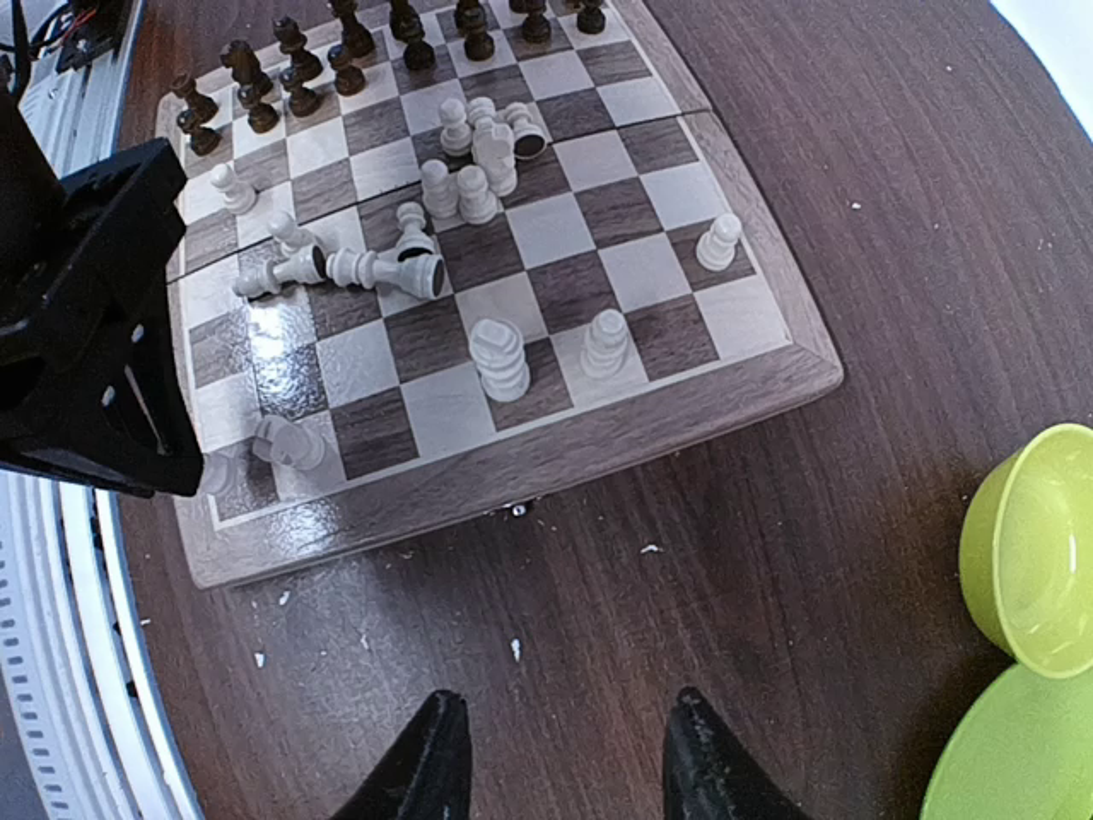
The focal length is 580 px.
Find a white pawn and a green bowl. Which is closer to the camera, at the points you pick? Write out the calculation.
White pawn: at (499, 354), depth ≈ 17.5 cm
Green bowl: at (1027, 538), depth ≈ 22.0 cm
Comparison: 17.5 < 22.0
Closer: white pawn
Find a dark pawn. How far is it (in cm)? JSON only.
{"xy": [347, 76], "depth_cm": 24.6}
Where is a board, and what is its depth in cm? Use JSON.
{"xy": [605, 217], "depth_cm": 23.6}
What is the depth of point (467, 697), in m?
0.218
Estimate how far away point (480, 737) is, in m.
0.214
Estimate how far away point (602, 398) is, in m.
0.219
